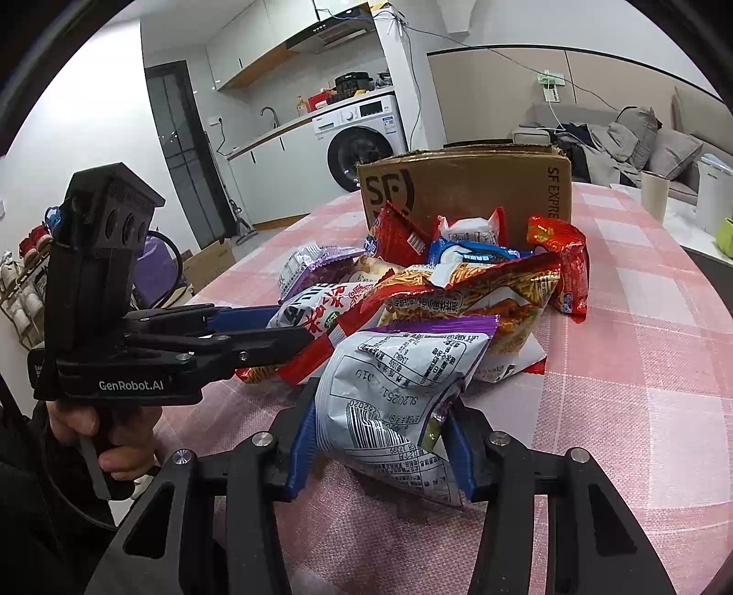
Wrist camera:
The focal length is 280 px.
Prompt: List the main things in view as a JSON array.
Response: ["snack bags", "cardboard box", "table with checked cloth", "grippers", "hand", "washing machine", "sofa", "cushions", "kitchen cabinets", "faucet", "door", "shoe rack"]

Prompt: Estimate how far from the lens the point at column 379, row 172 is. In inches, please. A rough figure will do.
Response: 10 in

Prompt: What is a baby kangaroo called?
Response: A joey

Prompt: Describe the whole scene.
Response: A gripper holds a crinkled silver and purple bag over a table covered in a pink and white checked cloth, while a hand holds a second gripper at the left. A pile of colorful snack bags sits in front of a cardboard box. Behind the table are a kitchen area with a washing machine and a grey sofa with cushions.

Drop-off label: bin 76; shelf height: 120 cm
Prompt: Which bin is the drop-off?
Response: Bin 76

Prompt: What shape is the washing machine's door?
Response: The washing machine's door is round.

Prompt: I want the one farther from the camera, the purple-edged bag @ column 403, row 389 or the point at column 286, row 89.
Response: the point at column 286, row 89

